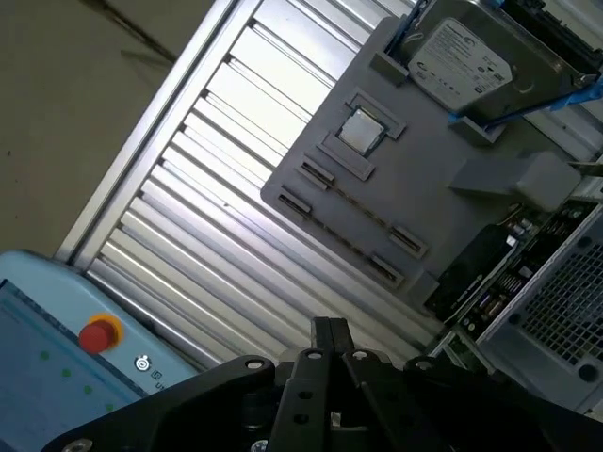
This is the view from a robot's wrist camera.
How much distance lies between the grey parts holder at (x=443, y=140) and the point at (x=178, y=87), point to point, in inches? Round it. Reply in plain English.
Straight-line distance, the grey parts holder at (x=443, y=140) to the point at (x=178, y=87): 10 in.
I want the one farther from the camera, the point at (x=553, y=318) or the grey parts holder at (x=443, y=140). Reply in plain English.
Between the point at (x=553, y=318) and the grey parts holder at (x=443, y=140), the one lying at greater depth is the grey parts holder at (x=443, y=140).
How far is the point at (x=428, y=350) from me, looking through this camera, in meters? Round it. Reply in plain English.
Measured from the camera, the point at (x=428, y=350) is 0.39 m away.
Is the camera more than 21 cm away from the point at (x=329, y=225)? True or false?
True
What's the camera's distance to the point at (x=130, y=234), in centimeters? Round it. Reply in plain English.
From the lens, the point at (x=130, y=234) is about 38 cm away.
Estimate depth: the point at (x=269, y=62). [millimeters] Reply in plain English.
The range from the camera to the point at (x=269, y=62) is 350 mm.
